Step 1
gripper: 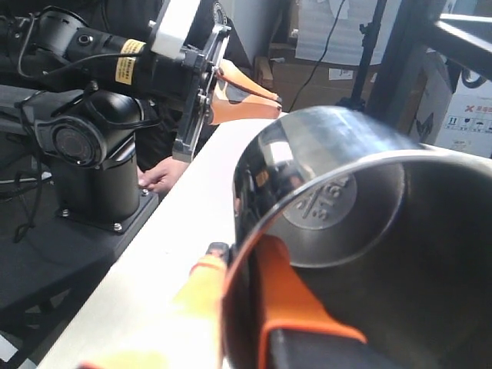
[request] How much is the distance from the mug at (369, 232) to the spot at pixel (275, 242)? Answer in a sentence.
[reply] Between the mug at (369, 232) and the spot at pixel (275, 242), the distance is 68 millimeters.
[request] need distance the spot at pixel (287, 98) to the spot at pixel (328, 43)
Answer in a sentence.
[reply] Measured point to point, the spot at pixel (287, 98) and the spot at pixel (328, 43) are 343 millimeters apart.
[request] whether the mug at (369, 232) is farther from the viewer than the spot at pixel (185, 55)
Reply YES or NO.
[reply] NO.
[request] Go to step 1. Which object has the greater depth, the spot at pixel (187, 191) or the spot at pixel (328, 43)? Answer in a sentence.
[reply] Checking the spot at pixel (187, 191) against the spot at pixel (328, 43), the farther from the camera turns out to be the spot at pixel (328, 43).
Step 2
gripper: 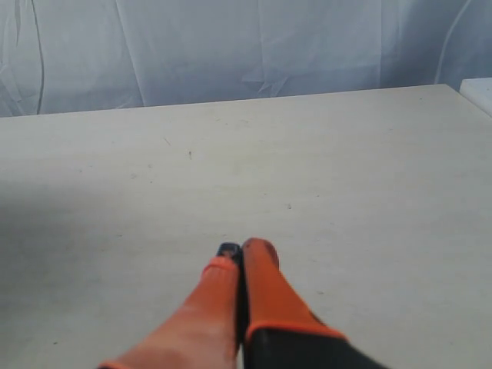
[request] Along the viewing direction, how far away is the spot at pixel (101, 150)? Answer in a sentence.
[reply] Relative to the camera, the spot at pixel (101, 150) sits at a depth of 563 millimeters.
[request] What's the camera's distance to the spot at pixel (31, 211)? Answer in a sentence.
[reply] The spot at pixel (31, 211) appears at a camera distance of 451 millimeters.
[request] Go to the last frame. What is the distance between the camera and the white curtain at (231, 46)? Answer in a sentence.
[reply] Seen from the camera, the white curtain at (231, 46) lies at a depth of 714 millimeters.
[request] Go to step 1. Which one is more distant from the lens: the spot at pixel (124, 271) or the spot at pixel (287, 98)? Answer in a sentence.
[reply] Of the spot at pixel (124, 271) and the spot at pixel (287, 98), the one farther from the camera is the spot at pixel (287, 98).
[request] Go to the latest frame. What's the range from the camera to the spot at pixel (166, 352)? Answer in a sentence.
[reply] The camera's distance to the spot at pixel (166, 352) comes out to 62 millimeters.
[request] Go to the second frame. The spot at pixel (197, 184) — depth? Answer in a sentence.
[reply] From the lens, the spot at pixel (197, 184) is about 467 millimeters away.
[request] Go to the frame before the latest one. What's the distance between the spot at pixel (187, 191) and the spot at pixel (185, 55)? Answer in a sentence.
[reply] The straight-line distance between the spot at pixel (187, 191) and the spot at pixel (185, 55) is 262 millimeters.
